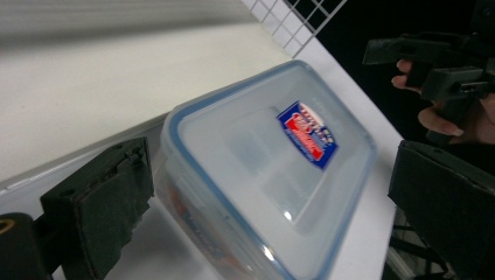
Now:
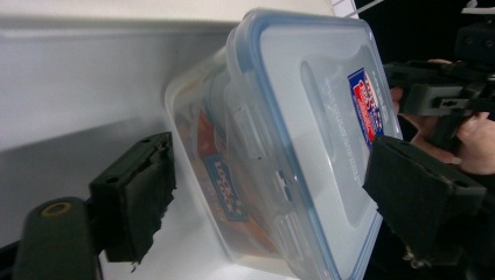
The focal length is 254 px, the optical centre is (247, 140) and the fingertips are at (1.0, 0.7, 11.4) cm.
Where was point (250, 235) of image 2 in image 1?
[233, 266]
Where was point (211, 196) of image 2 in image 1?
[198, 243]
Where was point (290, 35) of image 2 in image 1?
[207, 112]
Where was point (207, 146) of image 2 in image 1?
[180, 207]
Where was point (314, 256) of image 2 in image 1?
[265, 268]
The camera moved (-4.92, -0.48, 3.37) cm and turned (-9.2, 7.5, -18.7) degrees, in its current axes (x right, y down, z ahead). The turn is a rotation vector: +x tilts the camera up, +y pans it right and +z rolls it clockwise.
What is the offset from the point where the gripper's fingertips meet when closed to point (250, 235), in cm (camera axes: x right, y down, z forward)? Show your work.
Match in image 1: (233, 266)
Lens distortion: small
Corrected for the turn = (233, 266) rotated by (9.2, -7.5, 18.7) degrees = (169, 206)
Shift in x = 169 - 250 = -81 px
Pixels from centre = 169 - 247 = -78 px
Depth = (focal length * move right - pixels from centre * move ahead) / shift = (254 * (-4.92) - (-78) * 3.37) / (-81) = (-1249.68 - (-262.86)) / (-81) = -986.82 / (-81) = 12.2 cm
Right of the camera = (x - centre x) * depth / focal length = (250 - 247) * 12.2 / 254 = 0.1 cm
Down from the camera = (y - centre y) * depth / focal length = (235 - 140) * 12.2 / 254 = 4.6 cm
Offset = (right, down, depth) - fingertips = (0.1, 4.6, 12.2) - (1.0, 0.7, 11.4) = (-0.9, 3.9, 0.8) cm
Is that point where the fingertips would close? no
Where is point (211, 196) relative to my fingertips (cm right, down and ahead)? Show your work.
Match in image 1: (198, 243)
Lens distortion: small
Corrected for the turn = (198, 243) rotated by (9.2, -7.5, 18.7) degrees = (142, 176)
Shift in x = 142 - 211 = -69 px
Pixels from centre = 142 - 247 = -105 px
Depth = (focal length * move right - pixels from centre * move ahead) / shift = (254 * (-4.92) - (-105) * 3.37) / (-69) = (-1249.68 - (-353.85)) / (-69) = -895.83 / (-69) = 13.0 cm
Right of the camera = (x - centre x) * depth / focal length = (211 - 247) * 13.0 / 254 = -1.8 cm
Down from the camera = (y - centre y) * depth / focal length = (196 - 140) * 13.0 / 254 = 2.9 cm
Offset = (right, down, depth) - fingertips = (-1.8, 2.9, 13.0) - (1.0, 0.7, 11.4) = (-2.8, 2.2, 1.6) cm
Is that point where the fingertips would close? no
